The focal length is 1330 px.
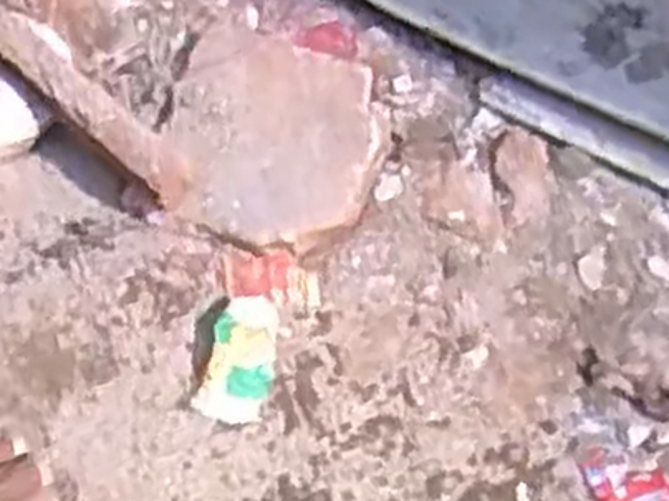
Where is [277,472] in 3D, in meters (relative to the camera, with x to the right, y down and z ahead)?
(-0.047, 0.178, 1.095)

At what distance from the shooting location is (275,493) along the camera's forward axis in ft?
3.57

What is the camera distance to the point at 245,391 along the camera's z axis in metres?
1.11

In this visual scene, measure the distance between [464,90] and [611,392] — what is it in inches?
11.66

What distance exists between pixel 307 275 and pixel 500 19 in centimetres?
29.9

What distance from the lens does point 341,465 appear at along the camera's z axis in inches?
43.60

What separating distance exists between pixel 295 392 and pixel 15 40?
1.241 ft

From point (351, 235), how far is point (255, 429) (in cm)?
18.8

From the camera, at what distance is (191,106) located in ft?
3.81

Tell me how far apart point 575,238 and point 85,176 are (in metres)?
0.43

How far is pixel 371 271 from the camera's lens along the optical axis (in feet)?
3.81

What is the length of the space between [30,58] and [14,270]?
18.0 cm

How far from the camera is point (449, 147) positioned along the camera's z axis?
1.20 metres

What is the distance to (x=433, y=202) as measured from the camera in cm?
118.2

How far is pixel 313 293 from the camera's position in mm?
1150

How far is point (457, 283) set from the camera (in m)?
1.17

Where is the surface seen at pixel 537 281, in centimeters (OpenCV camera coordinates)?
(17.7, 2.6, 118.3)

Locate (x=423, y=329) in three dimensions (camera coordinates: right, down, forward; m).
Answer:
(0.075, 0.067, 1.158)
